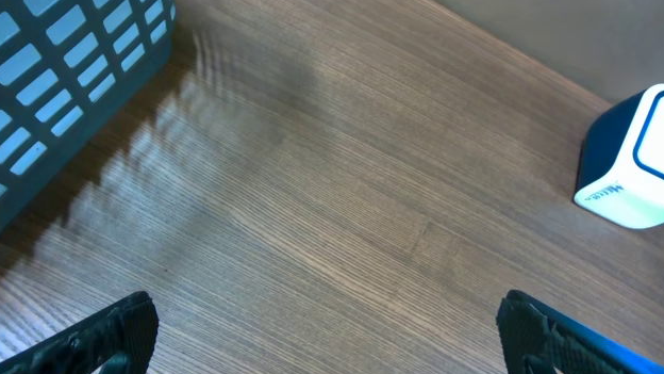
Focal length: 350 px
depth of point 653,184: 33.3 cm
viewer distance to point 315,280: 29.9 cm
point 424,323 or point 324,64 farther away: point 324,64
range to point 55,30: 19.9 cm
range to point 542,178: 38.8 cm
